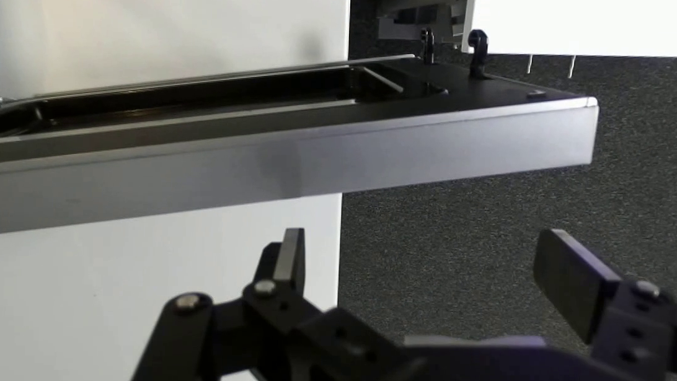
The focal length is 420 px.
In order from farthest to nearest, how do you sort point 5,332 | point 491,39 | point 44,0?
point 491,39
point 5,332
point 44,0

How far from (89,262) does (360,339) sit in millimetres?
445

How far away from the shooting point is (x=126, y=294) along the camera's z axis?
0.462 m

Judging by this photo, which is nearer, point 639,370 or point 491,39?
point 639,370

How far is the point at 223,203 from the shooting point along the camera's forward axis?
15.7 centimetres

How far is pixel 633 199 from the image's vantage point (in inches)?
61.19

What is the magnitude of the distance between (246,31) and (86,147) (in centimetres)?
25.4

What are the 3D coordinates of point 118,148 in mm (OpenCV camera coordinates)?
(-78, -15, 149)

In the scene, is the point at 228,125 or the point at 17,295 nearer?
the point at 228,125

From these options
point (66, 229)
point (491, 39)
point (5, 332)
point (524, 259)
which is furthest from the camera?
point (524, 259)

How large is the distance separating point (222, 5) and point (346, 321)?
346 mm

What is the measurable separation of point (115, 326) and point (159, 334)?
0.453 m

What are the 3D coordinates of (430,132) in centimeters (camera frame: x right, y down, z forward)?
(3.3, -2.1, 15.4)

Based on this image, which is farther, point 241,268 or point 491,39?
point 491,39

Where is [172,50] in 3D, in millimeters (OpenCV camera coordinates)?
(-147, -124, 374)

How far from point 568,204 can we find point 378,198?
2.286 feet

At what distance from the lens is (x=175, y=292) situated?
1.533 ft

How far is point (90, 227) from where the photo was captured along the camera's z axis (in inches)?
16.87

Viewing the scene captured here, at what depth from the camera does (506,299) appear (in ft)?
5.450

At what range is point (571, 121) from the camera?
15.9 centimetres

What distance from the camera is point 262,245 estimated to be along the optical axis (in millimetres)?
455

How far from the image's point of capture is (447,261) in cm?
157.4
